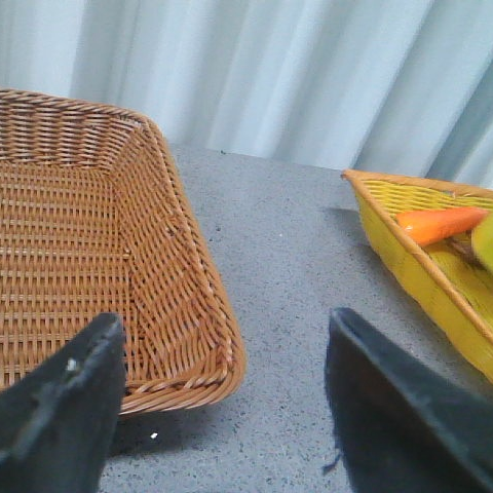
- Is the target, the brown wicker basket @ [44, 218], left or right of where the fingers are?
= left
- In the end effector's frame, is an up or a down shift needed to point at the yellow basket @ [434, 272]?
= down
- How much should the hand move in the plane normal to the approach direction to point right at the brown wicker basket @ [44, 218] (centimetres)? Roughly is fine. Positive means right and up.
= -14, -7
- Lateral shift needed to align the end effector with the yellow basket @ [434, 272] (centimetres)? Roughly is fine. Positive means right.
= 18
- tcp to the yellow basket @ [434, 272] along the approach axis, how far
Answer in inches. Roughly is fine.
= 11
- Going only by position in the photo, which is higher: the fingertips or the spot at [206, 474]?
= the fingertips
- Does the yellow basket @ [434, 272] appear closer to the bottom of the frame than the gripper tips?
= no
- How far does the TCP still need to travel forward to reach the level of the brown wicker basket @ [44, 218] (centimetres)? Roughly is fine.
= 29
